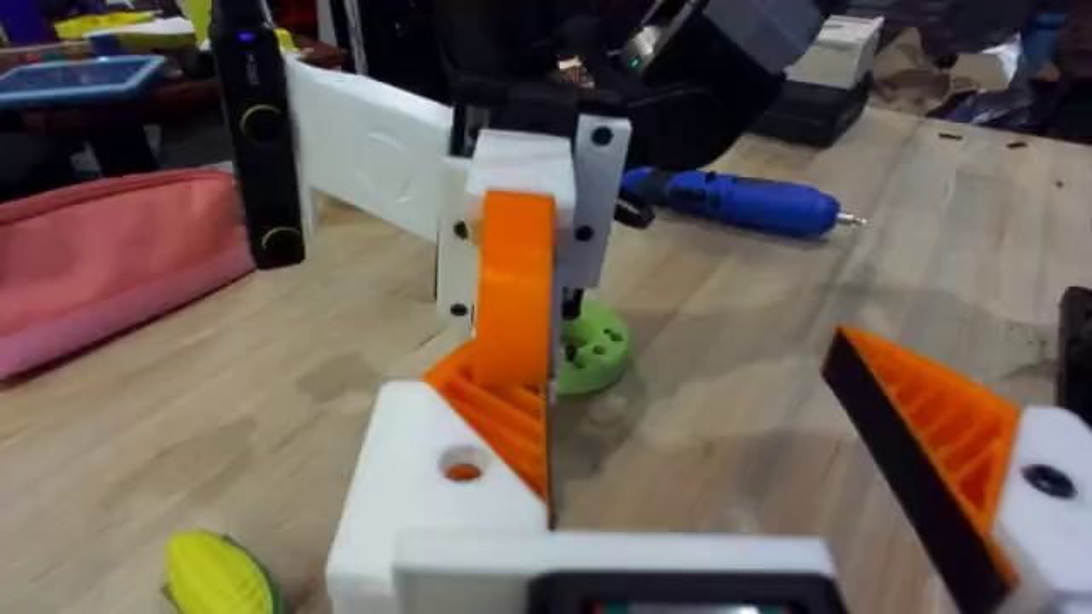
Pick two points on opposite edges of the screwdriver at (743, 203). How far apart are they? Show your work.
Real size: about 4.5 cm
Endpoints: (740, 226), (748, 177)
Size in the image = sqrt((748 - 740)^2 + (226 - 177)^2) = 50 px
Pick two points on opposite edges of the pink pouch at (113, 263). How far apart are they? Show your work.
Real size: about 11.3 cm
Endpoints: (93, 182), (129, 326)
Size in the image = sqrt((129 - 93)^2 + (326 - 182)^2) = 148 px
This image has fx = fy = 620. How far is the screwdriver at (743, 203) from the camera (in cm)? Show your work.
Depth = focal length * real size / size in the image = 620 * 4.5 / 50 = 55.8 cm
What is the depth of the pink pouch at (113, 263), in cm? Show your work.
Depth = focal length * real size / size in the image = 620 * 11.3 / 148 = 47.3 cm
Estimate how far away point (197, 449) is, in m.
0.378
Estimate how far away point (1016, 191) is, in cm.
64.7
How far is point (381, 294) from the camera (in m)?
0.508
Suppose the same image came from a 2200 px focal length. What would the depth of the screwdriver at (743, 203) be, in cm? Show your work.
Depth = focal length * real size / size in the image = 2200 * 4.5 / 50 = 198.0 cm
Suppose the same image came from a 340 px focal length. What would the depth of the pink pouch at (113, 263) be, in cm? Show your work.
Depth = focal length * real size / size in the image = 340 * 11.3 / 148 = 26.0 cm
